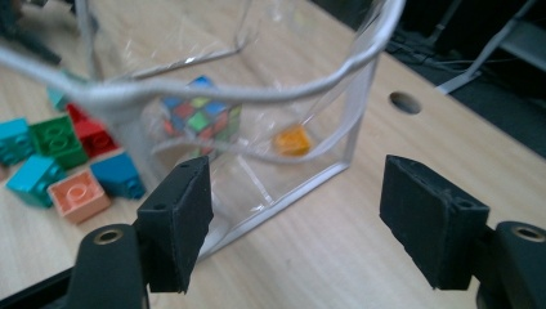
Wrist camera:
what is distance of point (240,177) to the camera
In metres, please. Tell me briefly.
In camera coordinates, point (240,177) has a depth of 0.290 metres.
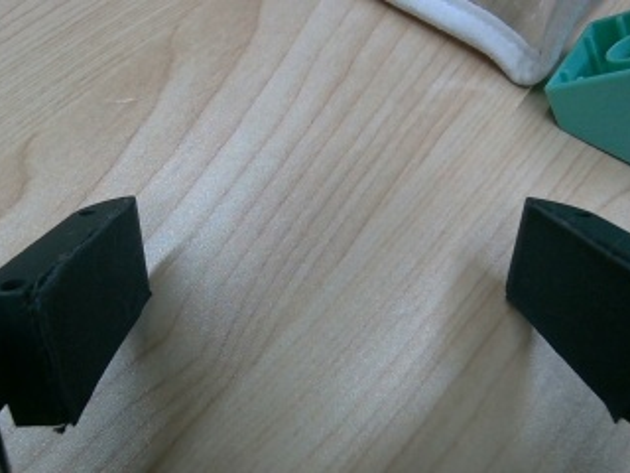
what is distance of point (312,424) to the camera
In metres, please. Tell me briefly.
In camera coordinates, point (312,424) has a depth of 0.091 metres.
